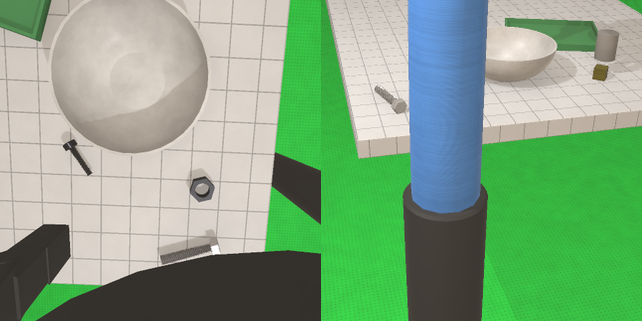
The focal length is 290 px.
### how far away is the bolt at [191, 251] from the camera in this shot
14 in.

### What's the distance from my viewpoint to the nut at [207, 194]?
13 in.

### How far into the scene is the spot at [212, 15], counting from the camera?
12 in.

### How far is the nut at [207, 194] away from the bolt at [191, 251]?
3 in.

